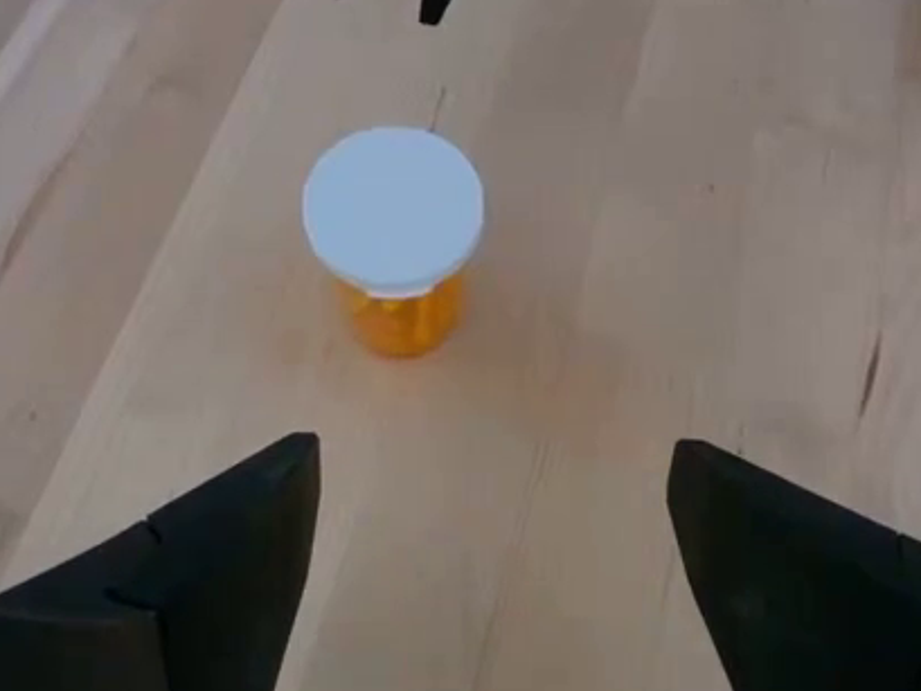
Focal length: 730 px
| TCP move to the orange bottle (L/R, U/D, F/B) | left 2 cm, up 2 cm, forward 8 cm |
